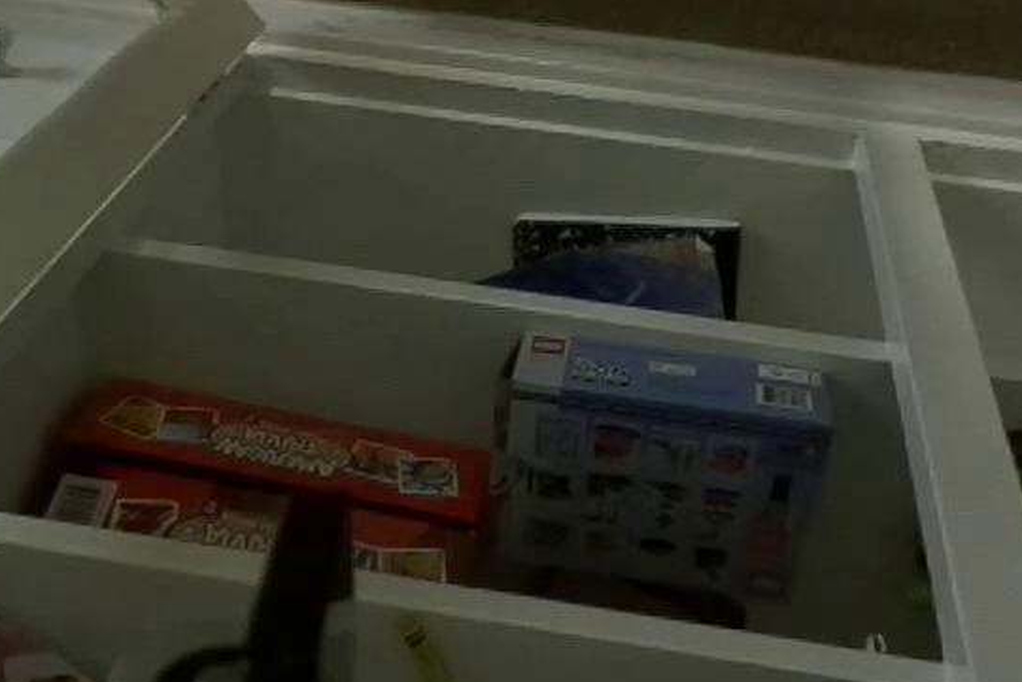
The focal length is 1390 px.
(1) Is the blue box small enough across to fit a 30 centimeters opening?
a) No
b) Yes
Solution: b) Yes
